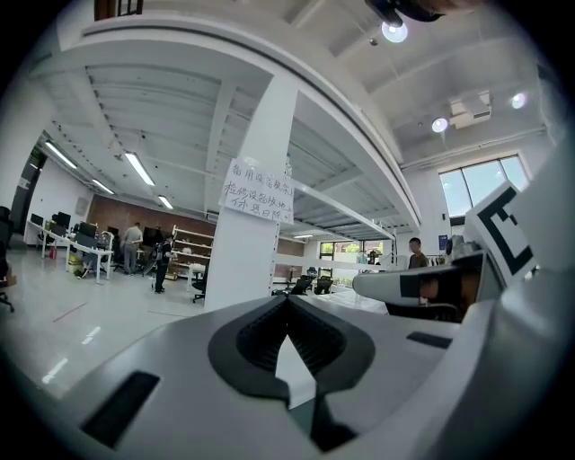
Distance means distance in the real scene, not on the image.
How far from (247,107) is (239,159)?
1.242 m

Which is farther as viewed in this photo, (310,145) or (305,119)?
(310,145)

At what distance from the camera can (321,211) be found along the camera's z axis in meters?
1.110

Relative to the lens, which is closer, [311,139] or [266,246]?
[266,246]

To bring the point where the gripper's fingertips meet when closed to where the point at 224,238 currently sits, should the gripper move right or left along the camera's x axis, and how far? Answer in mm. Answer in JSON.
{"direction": "left", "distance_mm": 212}

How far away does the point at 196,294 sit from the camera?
296.5 centimetres

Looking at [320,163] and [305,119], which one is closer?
[305,119]

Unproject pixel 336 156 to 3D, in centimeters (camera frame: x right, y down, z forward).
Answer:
(73.9, -104.1, 173.6)

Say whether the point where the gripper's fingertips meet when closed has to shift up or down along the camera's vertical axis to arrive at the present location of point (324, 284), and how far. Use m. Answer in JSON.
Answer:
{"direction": "down", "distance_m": 1.657}

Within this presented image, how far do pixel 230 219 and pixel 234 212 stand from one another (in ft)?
0.097

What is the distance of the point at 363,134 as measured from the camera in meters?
1.280

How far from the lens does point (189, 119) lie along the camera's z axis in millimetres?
1180

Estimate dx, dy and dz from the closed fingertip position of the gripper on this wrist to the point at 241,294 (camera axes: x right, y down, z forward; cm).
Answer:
(-16.2, 17.7, 32.9)

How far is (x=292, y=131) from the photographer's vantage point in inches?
56.12

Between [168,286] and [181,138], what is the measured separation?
4.008m

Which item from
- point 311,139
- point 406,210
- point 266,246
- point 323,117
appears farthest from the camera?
point 406,210

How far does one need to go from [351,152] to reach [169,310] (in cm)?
397.4

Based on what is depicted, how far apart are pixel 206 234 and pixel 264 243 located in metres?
4.873

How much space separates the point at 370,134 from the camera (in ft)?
4.088

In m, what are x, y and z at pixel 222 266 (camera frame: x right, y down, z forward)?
(-0.209, 0.125, 0.419)

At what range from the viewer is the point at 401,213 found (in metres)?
2.478

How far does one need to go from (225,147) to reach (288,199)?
183.0 cm

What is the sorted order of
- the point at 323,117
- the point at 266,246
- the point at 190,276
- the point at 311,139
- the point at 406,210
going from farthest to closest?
the point at 190,276, the point at 406,210, the point at 311,139, the point at 323,117, the point at 266,246

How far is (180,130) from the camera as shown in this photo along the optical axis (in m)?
1.334

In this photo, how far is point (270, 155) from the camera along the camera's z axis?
22.02 inches

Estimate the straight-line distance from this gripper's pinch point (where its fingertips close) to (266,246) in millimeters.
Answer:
404

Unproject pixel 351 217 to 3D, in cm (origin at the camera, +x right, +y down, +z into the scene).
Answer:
(58.7, -9.9, 111.6)
